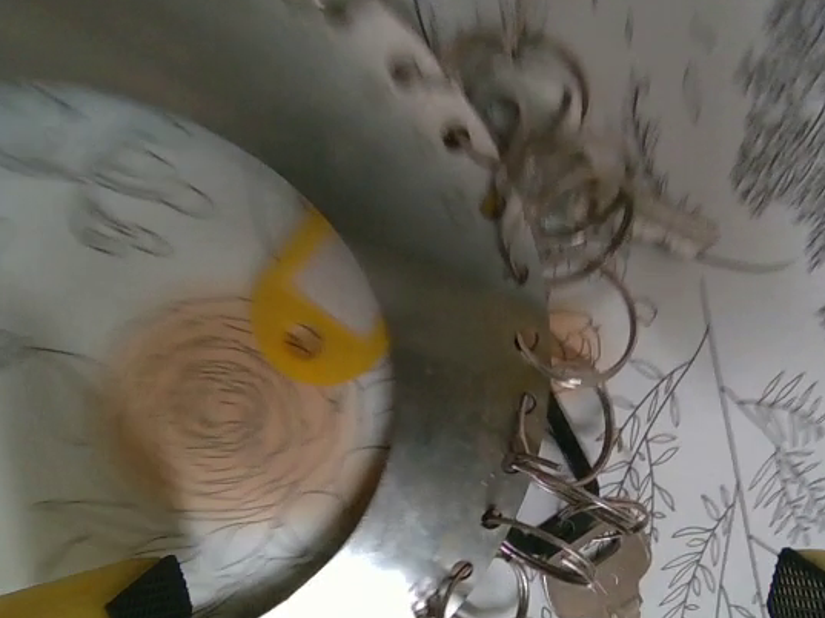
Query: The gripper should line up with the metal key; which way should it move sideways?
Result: right
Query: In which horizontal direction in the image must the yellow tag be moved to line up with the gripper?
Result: right
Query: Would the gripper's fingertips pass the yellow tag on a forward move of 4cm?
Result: yep
